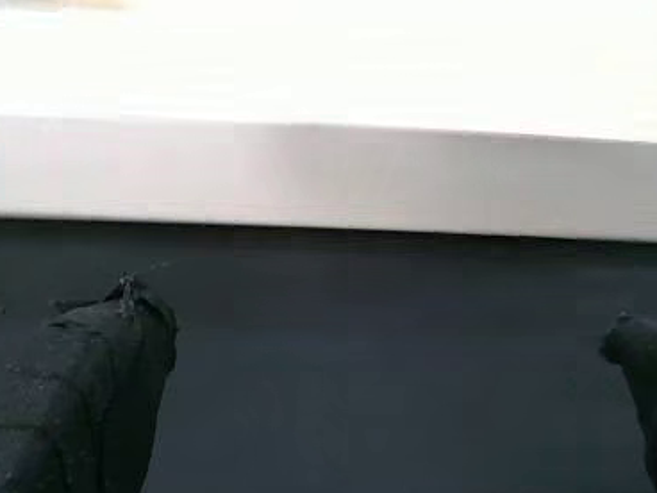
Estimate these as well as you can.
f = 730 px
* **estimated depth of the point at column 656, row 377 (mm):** 92
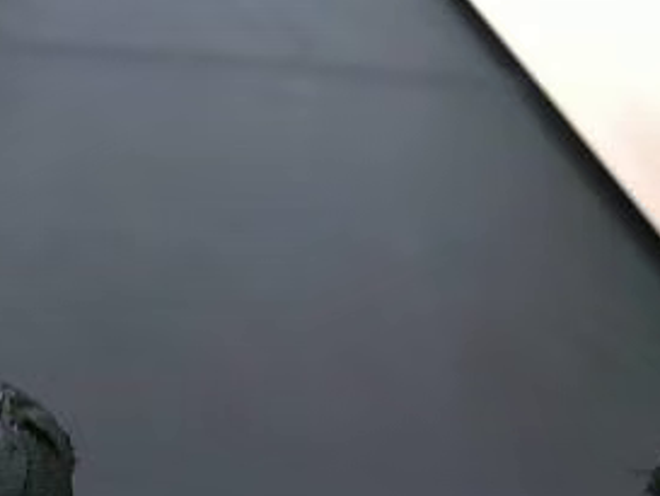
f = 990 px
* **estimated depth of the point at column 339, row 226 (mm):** 245
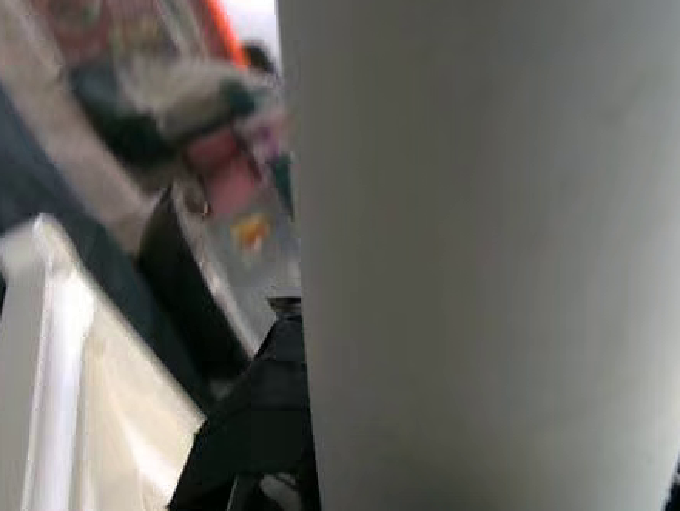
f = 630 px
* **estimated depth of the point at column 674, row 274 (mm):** 49
